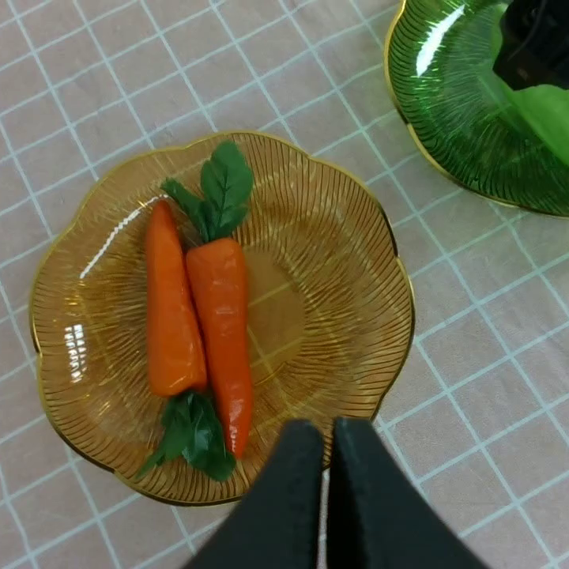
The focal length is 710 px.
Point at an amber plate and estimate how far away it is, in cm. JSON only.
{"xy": [331, 305], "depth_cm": 49.0}
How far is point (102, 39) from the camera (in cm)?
58.1
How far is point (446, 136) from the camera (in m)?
0.51
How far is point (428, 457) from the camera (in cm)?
45.7
